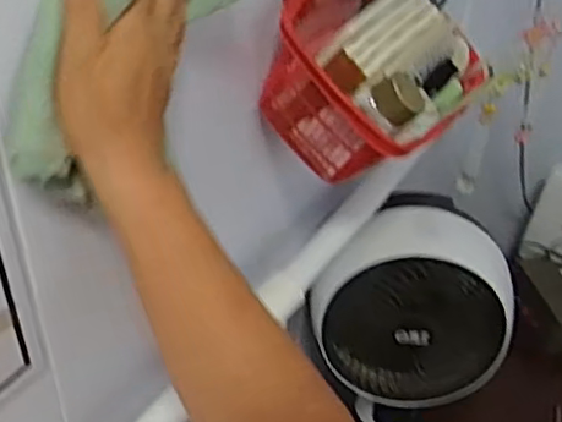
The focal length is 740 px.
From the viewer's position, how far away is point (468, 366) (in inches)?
34.98

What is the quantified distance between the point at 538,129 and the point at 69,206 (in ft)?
2.50

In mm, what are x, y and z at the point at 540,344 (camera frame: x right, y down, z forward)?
(346, 178, 975)

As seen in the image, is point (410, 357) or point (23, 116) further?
point (410, 357)

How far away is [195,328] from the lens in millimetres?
425

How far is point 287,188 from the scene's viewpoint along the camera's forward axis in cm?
79.1

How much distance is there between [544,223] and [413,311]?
34.6cm

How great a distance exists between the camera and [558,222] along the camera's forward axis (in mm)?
1097

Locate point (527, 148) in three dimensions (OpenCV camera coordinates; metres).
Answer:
(0.349, -0.087, 1.064)

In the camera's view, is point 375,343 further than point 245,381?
Yes

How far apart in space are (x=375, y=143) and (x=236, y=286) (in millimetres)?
200

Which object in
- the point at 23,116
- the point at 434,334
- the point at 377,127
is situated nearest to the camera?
the point at 23,116

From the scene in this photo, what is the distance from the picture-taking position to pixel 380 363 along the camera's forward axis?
91.9 cm

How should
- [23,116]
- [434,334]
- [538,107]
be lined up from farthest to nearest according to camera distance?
[538,107] > [434,334] > [23,116]

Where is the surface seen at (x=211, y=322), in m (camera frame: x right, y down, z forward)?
(-0.040, 0.064, 0.424)

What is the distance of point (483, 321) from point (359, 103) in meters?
0.39

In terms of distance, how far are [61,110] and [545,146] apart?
80.3 centimetres

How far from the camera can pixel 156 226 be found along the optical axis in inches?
16.55

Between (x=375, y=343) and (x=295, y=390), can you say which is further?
(x=375, y=343)

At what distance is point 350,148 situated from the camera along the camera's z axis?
61.3cm

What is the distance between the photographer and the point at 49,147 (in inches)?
16.39

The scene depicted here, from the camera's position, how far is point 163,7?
44.6cm

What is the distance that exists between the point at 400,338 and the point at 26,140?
57.6cm
